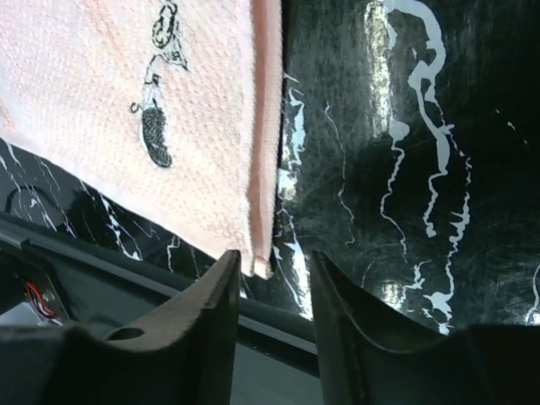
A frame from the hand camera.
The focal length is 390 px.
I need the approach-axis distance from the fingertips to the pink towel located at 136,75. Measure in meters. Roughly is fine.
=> The pink towel located at 136,75 is 0.09 meters ahead.
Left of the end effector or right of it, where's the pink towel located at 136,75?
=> Left, as far as I can tell.
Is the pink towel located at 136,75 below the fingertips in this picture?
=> No.
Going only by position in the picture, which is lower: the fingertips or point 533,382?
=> In the picture, point 533,382 appears lower than the fingertips.
